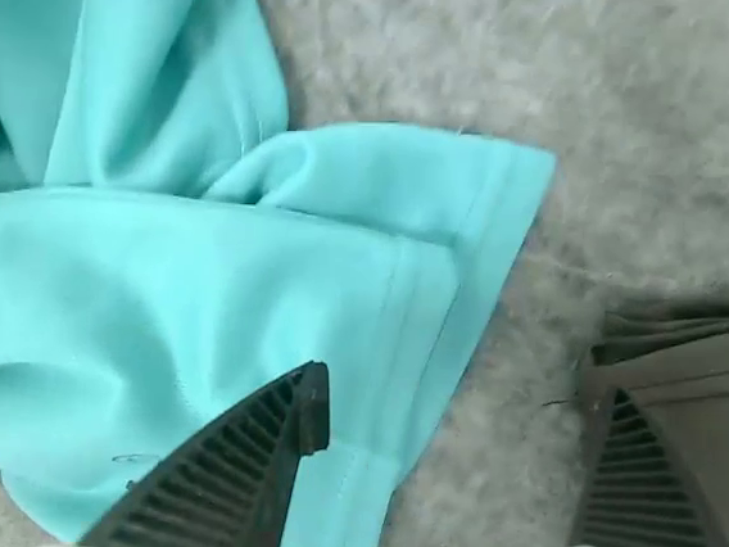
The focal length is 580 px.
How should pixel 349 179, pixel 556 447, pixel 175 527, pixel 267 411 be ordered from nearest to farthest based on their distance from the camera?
pixel 175 527 → pixel 267 411 → pixel 349 179 → pixel 556 447

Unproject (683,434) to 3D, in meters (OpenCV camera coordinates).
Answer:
(0.090, 0.045, 0.162)

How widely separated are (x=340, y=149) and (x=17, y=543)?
152mm

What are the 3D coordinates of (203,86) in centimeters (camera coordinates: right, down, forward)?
(-4.5, -5.2, 16.3)

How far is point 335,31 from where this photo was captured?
17.0 cm

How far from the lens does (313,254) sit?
0.483 ft

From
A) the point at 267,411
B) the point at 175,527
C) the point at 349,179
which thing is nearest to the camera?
the point at 175,527

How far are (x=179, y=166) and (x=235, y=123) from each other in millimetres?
22

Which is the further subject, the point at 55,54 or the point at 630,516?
the point at 55,54

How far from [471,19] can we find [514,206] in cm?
5.6

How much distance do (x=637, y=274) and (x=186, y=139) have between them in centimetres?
14.1

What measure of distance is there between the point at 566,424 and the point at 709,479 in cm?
4.1

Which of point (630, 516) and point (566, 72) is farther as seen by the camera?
point (566, 72)

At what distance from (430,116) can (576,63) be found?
47 mm

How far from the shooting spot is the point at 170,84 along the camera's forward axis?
16.0 cm

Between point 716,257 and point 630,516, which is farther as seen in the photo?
point 716,257

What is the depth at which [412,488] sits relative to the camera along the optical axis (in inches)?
7.16

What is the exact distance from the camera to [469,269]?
0.166 meters

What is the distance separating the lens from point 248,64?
16.6cm

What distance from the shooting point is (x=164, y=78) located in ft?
0.520

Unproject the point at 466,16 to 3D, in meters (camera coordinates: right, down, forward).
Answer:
(0.030, -0.076, 0.172)

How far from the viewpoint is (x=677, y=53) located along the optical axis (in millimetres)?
178

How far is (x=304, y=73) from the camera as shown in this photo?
17.0 centimetres
